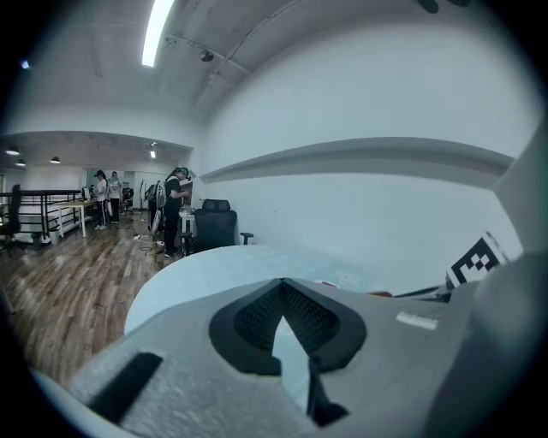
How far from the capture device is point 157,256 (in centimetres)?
178.7

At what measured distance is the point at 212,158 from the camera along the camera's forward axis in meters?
1.990

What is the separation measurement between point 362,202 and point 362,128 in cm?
43.7

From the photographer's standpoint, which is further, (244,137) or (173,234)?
(173,234)

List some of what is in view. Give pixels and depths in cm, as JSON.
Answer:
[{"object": "black office chair", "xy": [214, 225], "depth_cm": 148.8}]

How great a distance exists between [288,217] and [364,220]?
60.2 cm

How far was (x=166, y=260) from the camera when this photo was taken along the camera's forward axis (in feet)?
5.605

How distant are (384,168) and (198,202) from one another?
130.22 inches

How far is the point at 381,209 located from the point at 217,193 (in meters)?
2.308

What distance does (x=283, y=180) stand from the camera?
115.2cm

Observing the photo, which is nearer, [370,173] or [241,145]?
[370,173]

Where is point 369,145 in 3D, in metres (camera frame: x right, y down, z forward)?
(0.561, -0.434, 0.616)

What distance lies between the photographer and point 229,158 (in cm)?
155.8

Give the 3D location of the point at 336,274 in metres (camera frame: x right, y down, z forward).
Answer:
(0.335, 0.310, 0.638)

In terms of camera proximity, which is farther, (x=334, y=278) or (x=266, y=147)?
(x=266, y=147)

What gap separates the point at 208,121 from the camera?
2.437 meters

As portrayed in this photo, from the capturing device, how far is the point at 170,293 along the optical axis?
331 millimetres

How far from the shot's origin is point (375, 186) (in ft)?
2.174
